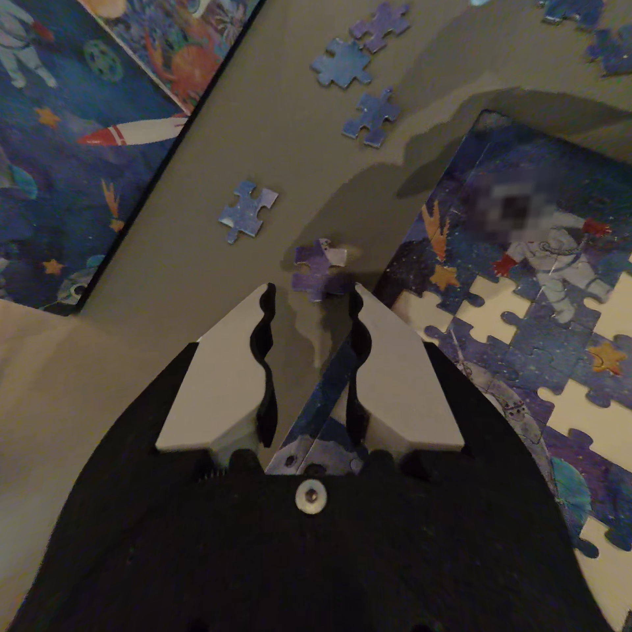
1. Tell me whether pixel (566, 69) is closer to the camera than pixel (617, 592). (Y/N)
N
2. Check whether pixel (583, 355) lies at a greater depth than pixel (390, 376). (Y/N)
Y
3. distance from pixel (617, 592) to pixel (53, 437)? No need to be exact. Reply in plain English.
The distance is about 29 centimeters.
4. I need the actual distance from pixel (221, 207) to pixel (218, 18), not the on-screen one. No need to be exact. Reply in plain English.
Estimated: 12 centimeters.
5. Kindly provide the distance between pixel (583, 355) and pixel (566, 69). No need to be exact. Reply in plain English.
I'd say 17 centimeters.
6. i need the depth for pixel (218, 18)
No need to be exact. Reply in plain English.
About 17 centimeters.
